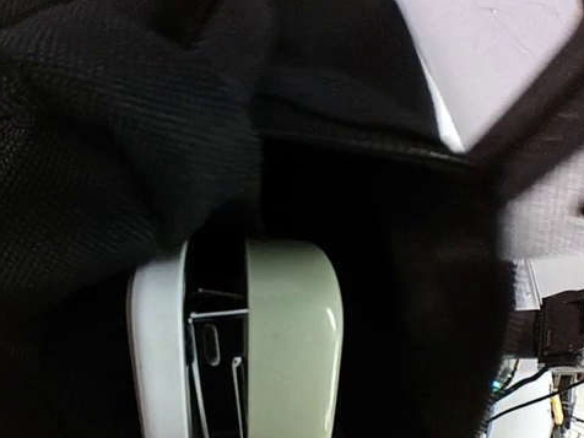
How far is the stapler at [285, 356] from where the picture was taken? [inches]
2.8 in
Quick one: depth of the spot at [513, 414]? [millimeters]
569 mm
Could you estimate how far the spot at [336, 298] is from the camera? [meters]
0.073 m
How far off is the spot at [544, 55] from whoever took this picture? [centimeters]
43.6 cm
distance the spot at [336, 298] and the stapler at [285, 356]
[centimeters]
1.4 cm
